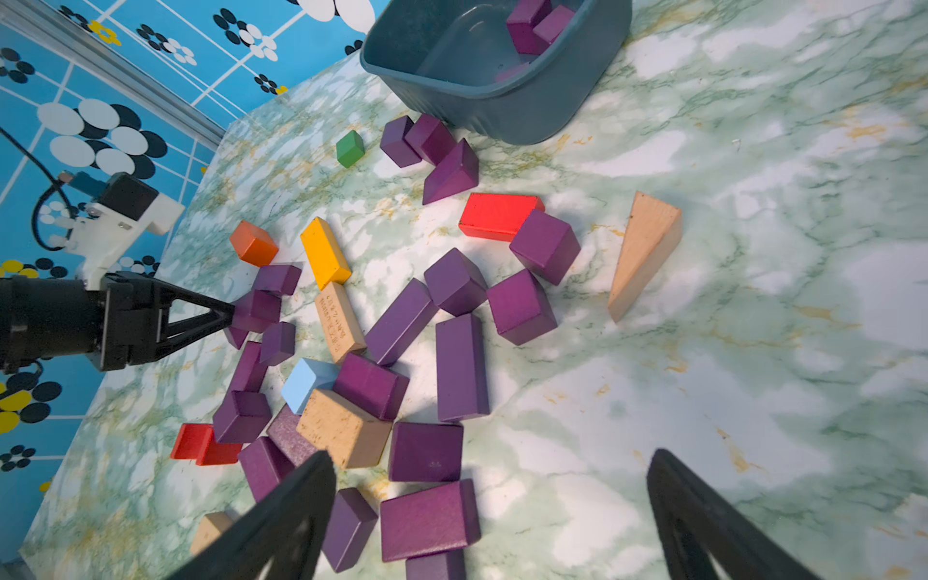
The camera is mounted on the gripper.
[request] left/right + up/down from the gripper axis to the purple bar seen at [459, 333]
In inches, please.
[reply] The sideways and vertical offset from the gripper's axis to the purple bar seen at [459, 333] is 0.6 inches left and 1.3 inches down.
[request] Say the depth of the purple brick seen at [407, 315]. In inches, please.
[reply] Roughly 9.4 inches.
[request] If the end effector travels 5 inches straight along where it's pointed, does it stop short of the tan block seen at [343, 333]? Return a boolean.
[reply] True
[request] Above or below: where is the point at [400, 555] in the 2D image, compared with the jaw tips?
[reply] The point at [400, 555] appears below the jaw tips in the 2D image.
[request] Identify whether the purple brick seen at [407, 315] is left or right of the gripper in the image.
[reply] Pretty sure it's left.
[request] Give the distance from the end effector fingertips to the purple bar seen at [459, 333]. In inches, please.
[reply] The fingertips are 4.7 inches from the purple bar seen at [459, 333].
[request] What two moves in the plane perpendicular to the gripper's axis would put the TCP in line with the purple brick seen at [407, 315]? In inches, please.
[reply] The alignment correction needed for the purple brick seen at [407, 315] in the tool frame is 2.2 inches left and 1.5 inches down.
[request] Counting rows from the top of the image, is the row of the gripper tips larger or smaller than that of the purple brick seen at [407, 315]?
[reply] The row number is larger for the gripper tips.
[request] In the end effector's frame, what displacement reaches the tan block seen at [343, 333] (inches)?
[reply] In the end effector's own frame, reaching the tan block seen at [343, 333] takes a move of 4.5 inches left, 2.5 inches down and 6.1 inches forward.
